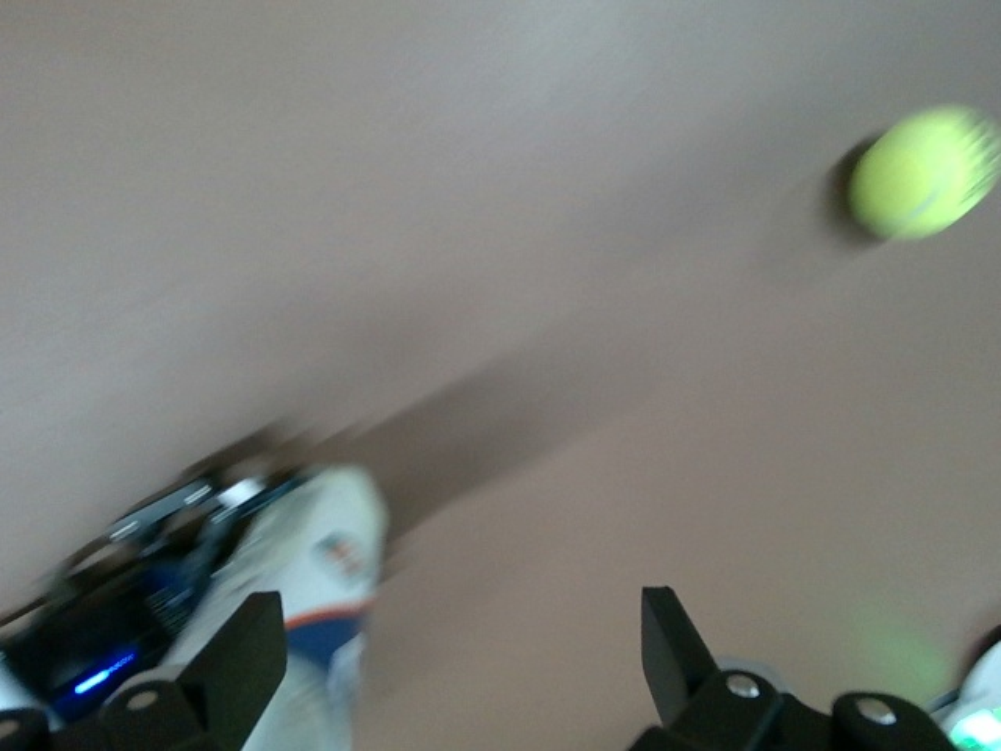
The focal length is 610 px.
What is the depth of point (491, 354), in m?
0.395
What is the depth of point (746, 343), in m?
0.416
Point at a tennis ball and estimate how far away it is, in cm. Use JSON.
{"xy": [932, 165], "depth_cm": 34.1}
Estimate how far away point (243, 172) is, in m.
0.345
